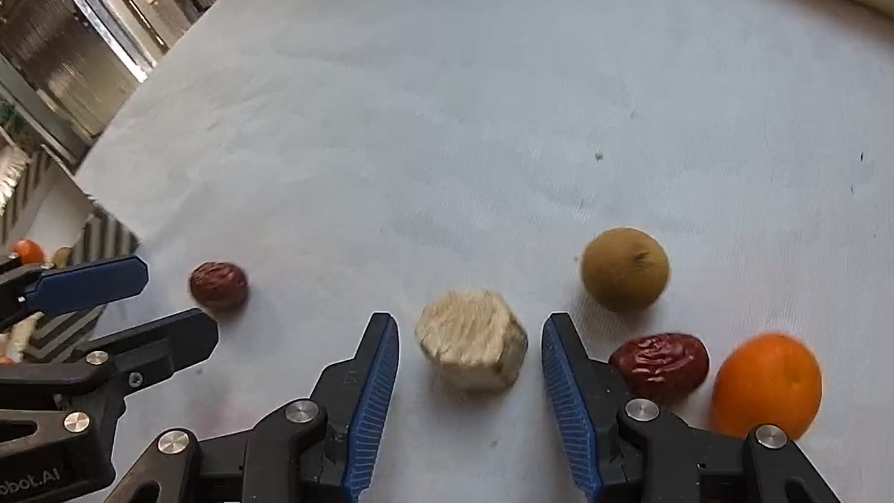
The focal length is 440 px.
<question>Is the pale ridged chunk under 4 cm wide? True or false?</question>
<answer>True</answer>
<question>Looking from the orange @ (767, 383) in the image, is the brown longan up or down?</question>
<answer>Up</answer>
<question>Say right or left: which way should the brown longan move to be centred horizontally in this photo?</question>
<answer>Left</answer>
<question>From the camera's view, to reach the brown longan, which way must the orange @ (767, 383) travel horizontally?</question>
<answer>Left</answer>
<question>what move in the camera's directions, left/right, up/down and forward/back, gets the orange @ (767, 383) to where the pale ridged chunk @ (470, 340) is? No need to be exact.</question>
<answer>Left by 7 cm, up by 1 cm, forward by 3 cm</answer>
